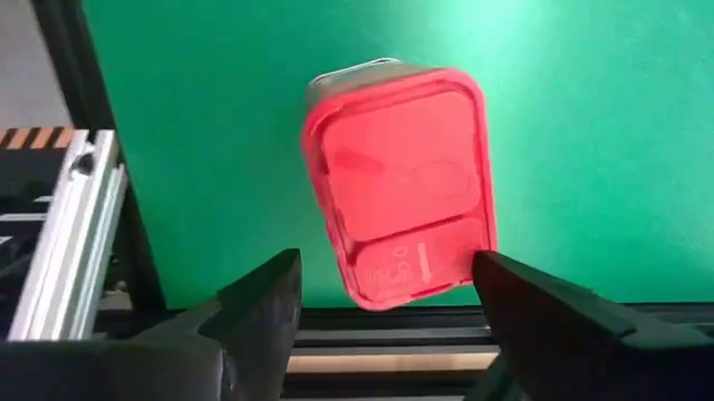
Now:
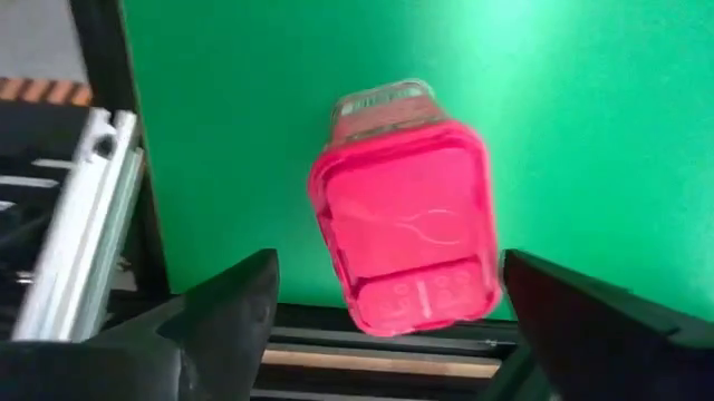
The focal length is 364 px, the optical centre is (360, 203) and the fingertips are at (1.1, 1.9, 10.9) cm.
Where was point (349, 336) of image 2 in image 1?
[351, 335]
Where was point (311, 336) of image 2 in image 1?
[315, 338]
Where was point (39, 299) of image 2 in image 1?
[25, 318]
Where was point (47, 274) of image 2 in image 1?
[34, 290]
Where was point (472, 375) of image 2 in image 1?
[472, 368]
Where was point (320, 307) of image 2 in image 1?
[314, 309]
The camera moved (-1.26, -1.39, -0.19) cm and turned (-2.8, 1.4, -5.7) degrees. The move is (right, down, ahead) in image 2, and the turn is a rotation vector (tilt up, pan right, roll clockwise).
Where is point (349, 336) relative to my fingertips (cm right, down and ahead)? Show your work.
In image 1: (351, 335)
Lens distortion: small
With the camera's turn undone = (351, 335) rotated by (2.8, -1.4, 5.7) degrees = (330, 313)
Parallax in y = 313 - 336 = -23 px
Pixels from centre = 313 - 203 = 110 px
Depth = (focal length * move down - pixels from centre * move ahead) / parallax = (364 * (-1.39) - 110 * (-0.19)) / (-23) = (-505.96 - (-20.9)) / (-23) = -485.06 / (-23) = 21.1 cm
Right of the camera = (x - centre x) * depth / focal length = (349 - 360) * 21.1 / 364 = -0.6 cm
Down from the camera = (y - centre y) * depth / focal length = (336 - 203) * 21.1 / 364 = 7.7 cm
From the fingertips = (right, down, depth) - fingertips = (-0.6, 7.7, 21.1) - (1.1, 1.9, 10.9) = (-1.7, 5.8, 10.2) cm
Between the fingers? no
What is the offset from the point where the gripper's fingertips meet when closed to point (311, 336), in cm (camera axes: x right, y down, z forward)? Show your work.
In image 1: (315, 338)
Lens distortion: small
With the camera's turn undone = (315, 338) rotated by (2.8, -1.4, 5.7) degrees = (295, 313)
Parallax in y = 313 - 336 = -23 px
Pixels from centre = 313 - 203 = 110 px
Depth = (focal length * move down - pixels from centre * move ahead) / parallax = (364 * (-1.39) - 110 * (-0.19)) / (-23) = (-505.96 - (-20.9)) / (-23) = -485.06 / (-23) = 21.1 cm
Right of the camera = (x - centre x) * depth / focal length = (311 - 360) * 21.1 / 364 = -2.8 cm
Down from the camera = (y - centre y) * depth / focal length = (336 - 203) * 21.1 / 364 = 7.7 cm
From the fingertips = (right, down, depth) - fingertips = (-2.8, 7.7, 21.1) - (1.1, 1.9, 10.9) = (-3.9, 5.8, 10.2) cm
Between the fingers? no
